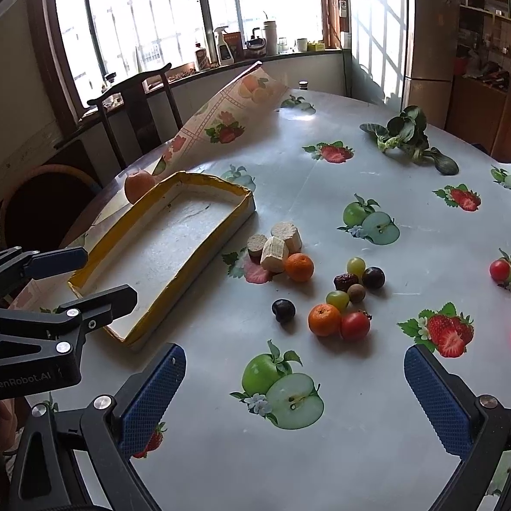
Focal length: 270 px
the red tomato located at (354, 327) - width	0.03 meters
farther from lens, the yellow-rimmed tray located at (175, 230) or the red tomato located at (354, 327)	the yellow-rimmed tray
